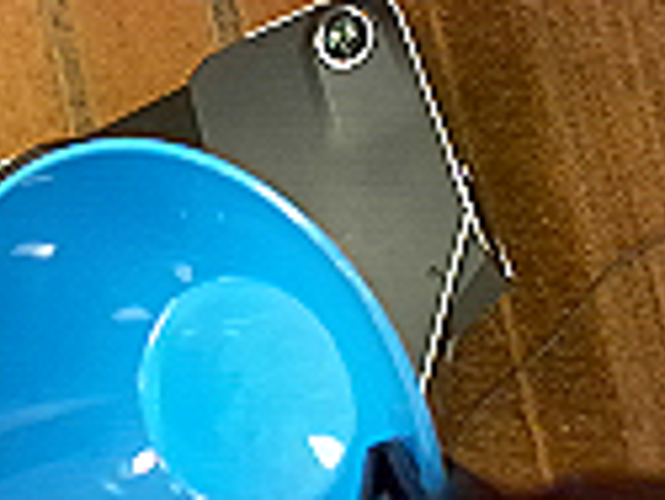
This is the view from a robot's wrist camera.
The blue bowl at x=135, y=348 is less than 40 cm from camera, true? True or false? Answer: true
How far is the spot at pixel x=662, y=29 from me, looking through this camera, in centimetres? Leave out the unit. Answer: 60.8
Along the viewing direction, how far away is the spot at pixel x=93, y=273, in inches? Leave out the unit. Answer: 7.0
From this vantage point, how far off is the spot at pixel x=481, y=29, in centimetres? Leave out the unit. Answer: 66.4
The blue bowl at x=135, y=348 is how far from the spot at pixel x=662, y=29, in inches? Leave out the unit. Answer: 28.4
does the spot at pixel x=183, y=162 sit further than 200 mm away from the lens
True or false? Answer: false
